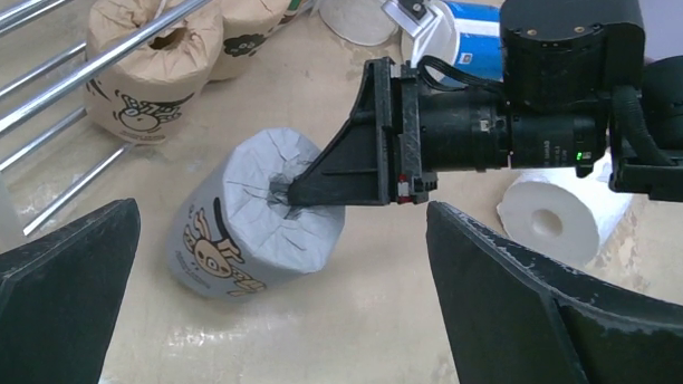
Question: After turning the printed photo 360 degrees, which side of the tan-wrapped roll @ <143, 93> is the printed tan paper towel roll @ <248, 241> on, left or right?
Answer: Right.

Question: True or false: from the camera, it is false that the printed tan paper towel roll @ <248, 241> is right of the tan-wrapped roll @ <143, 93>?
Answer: False.

